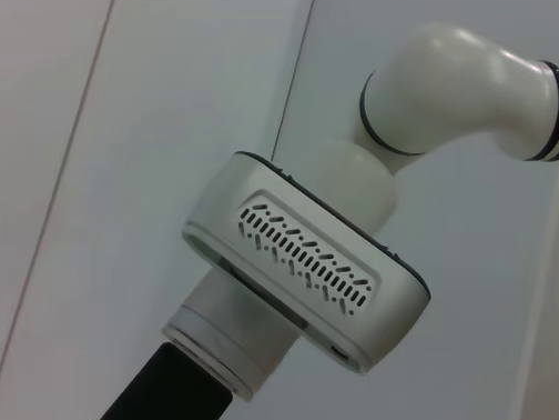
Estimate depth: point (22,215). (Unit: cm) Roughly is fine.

59 centimetres.

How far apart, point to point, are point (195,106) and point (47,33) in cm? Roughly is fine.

23 centimetres.

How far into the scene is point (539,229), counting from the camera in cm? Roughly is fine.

80 centimetres.

